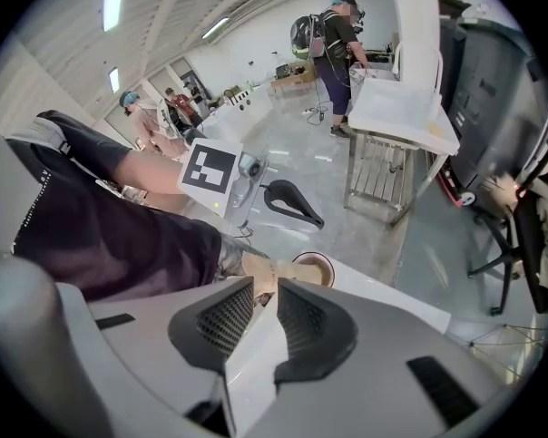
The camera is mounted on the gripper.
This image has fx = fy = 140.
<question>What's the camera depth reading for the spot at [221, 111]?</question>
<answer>around 1.90 m</answer>
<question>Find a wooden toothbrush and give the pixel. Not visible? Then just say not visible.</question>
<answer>not visible</answer>
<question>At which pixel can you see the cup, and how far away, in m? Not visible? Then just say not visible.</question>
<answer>[321, 266], 0.23 m</answer>
